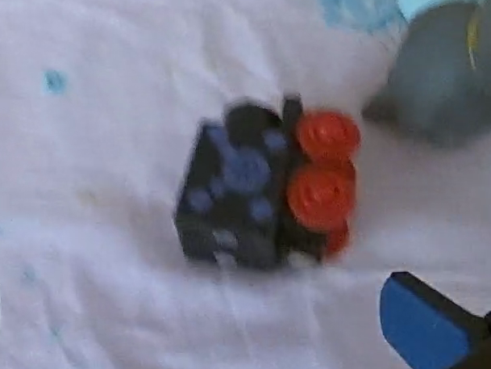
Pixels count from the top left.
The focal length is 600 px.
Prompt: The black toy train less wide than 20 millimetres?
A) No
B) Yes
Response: A)

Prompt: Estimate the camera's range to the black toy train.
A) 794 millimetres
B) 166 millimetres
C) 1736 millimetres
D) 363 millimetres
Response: B)

